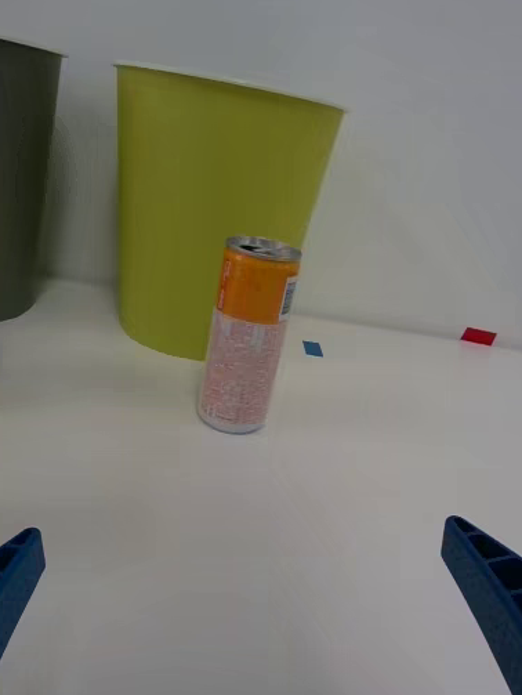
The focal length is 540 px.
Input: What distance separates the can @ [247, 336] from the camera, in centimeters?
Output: 36.0 centimeters.
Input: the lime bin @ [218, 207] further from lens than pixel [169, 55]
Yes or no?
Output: No.
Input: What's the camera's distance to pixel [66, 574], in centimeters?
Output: 24.8 centimeters.
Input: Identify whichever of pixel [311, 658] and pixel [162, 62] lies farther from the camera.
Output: Pixel [162, 62].
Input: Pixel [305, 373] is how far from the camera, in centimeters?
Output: 51.7 centimeters.
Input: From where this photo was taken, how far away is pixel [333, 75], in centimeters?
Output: 56.2 centimeters.
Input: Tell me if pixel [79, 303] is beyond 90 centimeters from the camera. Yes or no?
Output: No.
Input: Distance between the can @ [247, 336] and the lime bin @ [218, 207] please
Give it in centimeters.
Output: 12.9 centimeters.
